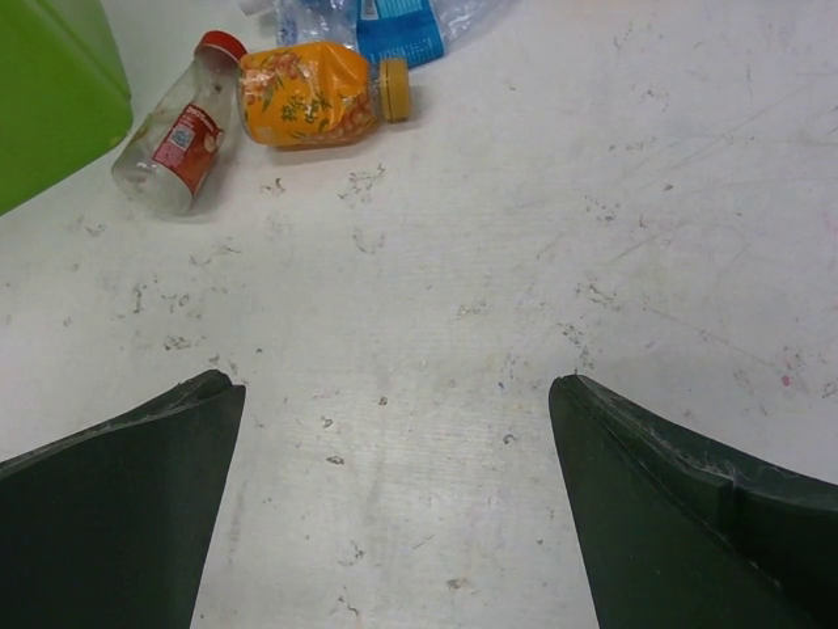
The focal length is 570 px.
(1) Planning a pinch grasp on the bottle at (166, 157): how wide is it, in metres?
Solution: 0.052 metres
